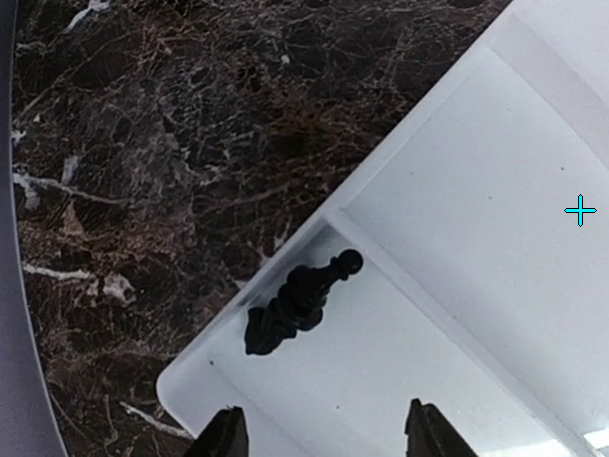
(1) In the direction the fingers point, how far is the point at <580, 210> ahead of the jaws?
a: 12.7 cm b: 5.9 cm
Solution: b
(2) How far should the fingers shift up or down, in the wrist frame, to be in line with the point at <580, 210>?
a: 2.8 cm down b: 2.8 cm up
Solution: b
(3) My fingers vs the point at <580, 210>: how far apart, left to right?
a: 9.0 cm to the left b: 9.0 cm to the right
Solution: b
